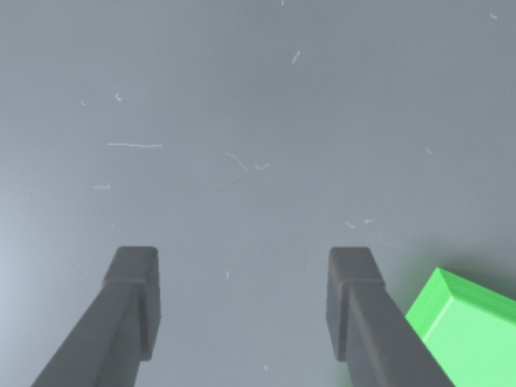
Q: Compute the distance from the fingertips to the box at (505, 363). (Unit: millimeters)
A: That's about 128 millimetres.
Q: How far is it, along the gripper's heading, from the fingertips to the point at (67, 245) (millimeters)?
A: 91 millimetres ahead.
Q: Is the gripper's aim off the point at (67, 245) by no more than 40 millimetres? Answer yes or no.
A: no
